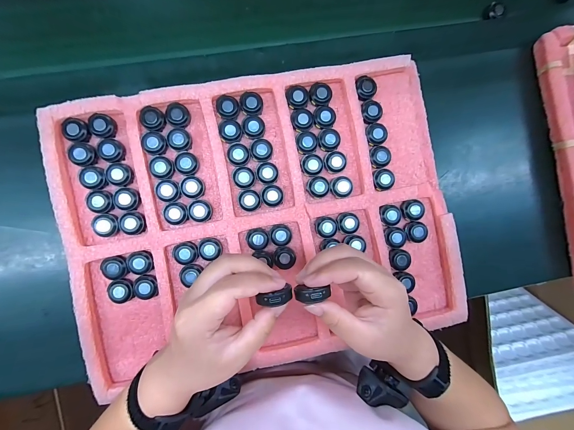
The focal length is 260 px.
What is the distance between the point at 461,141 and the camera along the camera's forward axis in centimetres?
39.0

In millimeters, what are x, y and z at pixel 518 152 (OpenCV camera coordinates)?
(365, -98, 402)

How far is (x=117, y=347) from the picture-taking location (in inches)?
12.85

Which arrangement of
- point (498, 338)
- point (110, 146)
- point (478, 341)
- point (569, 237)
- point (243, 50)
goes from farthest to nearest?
point (498, 338) > point (478, 341) > point (569, 237) > point (243, 50) > point (110, 146)

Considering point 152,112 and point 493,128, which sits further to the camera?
point 493,128

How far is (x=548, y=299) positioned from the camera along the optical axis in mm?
813

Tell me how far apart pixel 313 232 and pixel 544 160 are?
0.38 metres

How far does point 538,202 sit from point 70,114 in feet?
2.21

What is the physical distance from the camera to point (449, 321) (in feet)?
1.16

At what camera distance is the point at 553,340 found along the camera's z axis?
696 millimetres

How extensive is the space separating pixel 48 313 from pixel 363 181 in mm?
453

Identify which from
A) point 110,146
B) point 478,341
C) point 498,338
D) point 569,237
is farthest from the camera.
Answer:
point 498,338

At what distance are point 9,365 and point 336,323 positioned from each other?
44.1cm

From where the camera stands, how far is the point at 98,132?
0.32 m

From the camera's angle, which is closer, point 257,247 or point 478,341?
point 257,247

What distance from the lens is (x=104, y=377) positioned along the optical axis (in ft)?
1.04

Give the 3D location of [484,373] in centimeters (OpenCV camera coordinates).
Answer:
(38.2, 30.7, 49.3)

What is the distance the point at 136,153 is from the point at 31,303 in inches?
9.58

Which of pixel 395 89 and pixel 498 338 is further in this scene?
pixel 498 338

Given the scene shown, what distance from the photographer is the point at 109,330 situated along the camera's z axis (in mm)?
326

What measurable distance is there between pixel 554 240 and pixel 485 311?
0.17 metres

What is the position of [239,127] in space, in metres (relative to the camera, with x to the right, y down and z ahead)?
(-0.061, -0.113, 0.329)

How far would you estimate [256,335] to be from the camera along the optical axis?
196mm
